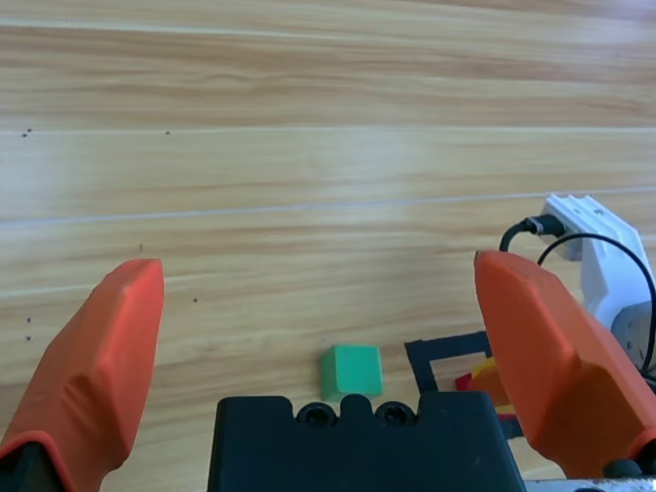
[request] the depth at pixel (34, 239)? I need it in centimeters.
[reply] 44.0
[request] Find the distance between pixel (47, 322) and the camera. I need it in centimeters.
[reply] 41.4
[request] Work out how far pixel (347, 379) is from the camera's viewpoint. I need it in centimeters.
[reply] 42.8
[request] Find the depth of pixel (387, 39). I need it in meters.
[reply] 0.698
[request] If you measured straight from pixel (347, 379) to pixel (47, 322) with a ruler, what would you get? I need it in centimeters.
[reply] 25.0
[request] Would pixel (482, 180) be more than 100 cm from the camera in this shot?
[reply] no
